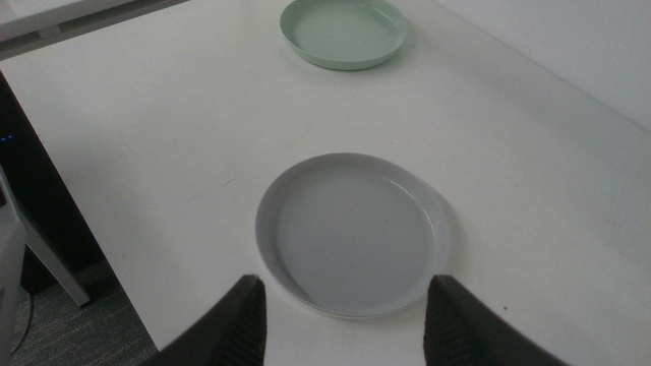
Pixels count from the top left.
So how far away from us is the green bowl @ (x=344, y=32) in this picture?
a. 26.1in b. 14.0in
a
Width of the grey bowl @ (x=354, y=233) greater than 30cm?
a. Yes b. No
b
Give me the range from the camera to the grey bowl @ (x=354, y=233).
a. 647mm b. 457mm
b
